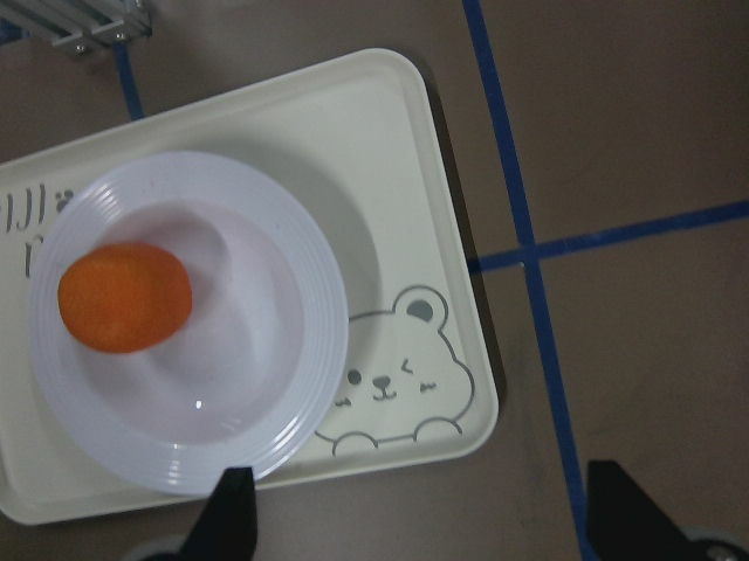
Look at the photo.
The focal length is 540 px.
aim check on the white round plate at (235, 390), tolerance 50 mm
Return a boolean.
false
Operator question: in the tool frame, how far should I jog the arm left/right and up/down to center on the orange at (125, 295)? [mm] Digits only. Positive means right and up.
[-160, 35]
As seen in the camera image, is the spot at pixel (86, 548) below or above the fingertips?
below
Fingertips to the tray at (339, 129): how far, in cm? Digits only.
25.3
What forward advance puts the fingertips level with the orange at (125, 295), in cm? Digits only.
16.1
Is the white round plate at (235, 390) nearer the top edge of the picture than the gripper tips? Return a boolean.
true
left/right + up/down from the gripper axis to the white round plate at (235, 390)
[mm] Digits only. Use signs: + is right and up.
[-111, -38]
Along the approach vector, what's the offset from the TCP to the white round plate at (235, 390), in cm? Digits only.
21.2
